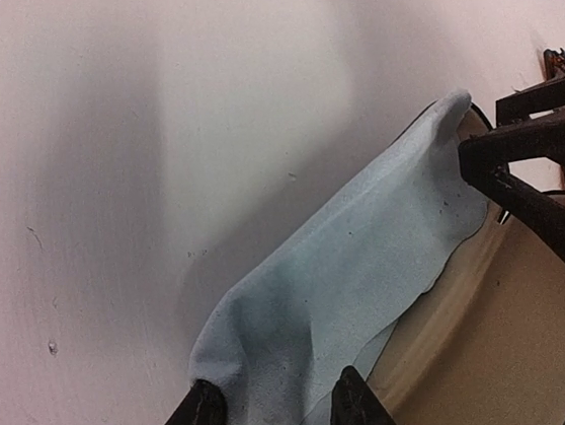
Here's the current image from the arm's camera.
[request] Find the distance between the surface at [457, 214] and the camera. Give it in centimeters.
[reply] Roughly 12.9cm.
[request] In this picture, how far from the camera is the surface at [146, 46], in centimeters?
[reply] Roughly 12.7cm.
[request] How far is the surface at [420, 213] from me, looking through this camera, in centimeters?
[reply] Roughly 12.4cm.
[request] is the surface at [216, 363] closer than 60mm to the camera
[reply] No.
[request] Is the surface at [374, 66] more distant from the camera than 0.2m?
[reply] No.
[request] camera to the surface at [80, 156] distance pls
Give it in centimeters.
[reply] Roughly 11.3cm.
